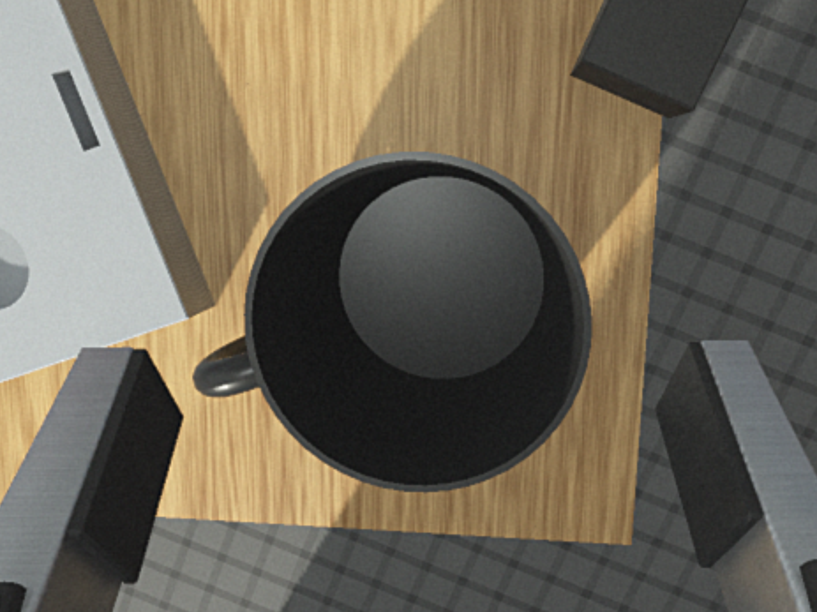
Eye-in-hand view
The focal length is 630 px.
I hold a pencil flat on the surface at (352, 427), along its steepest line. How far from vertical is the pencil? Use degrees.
1
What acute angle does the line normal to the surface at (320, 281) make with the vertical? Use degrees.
83
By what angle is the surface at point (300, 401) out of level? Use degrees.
90
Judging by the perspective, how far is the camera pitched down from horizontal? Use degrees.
75
